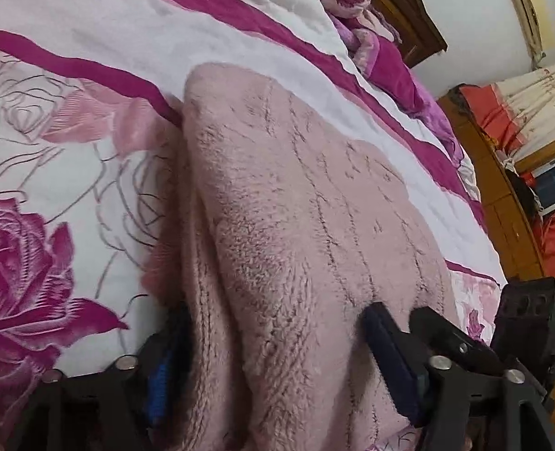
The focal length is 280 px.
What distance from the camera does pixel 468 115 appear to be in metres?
1.83

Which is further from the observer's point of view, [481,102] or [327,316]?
[481,102]

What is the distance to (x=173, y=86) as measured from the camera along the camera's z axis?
152mm

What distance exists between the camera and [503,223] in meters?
1.46

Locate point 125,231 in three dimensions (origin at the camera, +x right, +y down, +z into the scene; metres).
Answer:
(-0.060, 0.002, 0.100)

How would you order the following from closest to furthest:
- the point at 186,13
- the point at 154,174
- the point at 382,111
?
the point at 154,174 < the point at 186,13 < the point at 382,111

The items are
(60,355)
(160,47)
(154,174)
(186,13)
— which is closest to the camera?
(60,355)

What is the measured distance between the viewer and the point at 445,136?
2.490 feet

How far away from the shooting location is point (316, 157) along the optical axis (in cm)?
16.1

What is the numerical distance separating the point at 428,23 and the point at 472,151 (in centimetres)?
104.5

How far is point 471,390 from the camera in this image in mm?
56

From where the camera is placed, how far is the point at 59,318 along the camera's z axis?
69 millimetres

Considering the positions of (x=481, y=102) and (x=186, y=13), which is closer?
(x=186, y=13)

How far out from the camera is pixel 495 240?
4.841 ft

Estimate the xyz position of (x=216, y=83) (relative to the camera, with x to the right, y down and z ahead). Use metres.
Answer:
(-0.032, -0.074, 0.131)

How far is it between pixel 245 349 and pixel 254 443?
0.113ft

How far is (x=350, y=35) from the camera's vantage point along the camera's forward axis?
0.60 meters

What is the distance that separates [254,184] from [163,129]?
67 mm

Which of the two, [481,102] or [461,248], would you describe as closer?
[461,248]

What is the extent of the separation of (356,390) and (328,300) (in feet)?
0.13

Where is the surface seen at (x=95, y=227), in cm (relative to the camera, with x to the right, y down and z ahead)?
(-7.0, 0.0, 9.2)

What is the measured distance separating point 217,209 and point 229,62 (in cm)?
17.5

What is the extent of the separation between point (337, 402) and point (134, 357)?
72 mm
